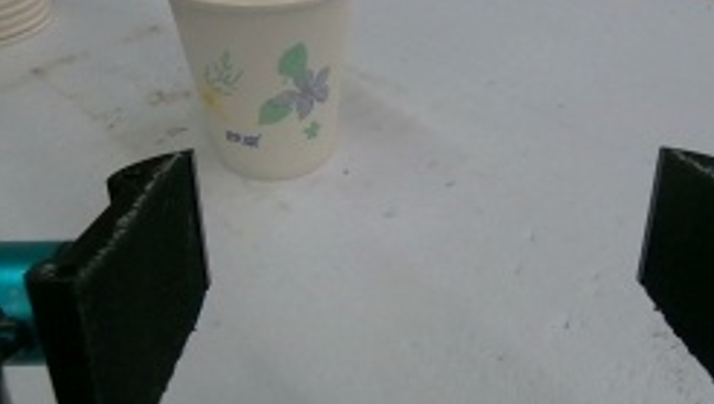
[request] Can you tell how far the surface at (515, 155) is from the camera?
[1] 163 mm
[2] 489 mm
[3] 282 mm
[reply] [3]
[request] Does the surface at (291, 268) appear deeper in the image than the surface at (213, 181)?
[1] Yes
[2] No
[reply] [2]
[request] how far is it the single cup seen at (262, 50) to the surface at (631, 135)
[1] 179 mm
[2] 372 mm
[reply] [1]
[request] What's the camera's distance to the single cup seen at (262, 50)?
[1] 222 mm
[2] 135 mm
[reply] [1]
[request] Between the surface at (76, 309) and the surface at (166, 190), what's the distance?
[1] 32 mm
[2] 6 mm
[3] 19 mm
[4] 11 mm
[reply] [1]
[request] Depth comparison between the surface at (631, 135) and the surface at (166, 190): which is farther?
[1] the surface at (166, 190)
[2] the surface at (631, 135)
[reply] [2]
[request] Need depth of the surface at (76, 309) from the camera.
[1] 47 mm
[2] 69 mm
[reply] [2]
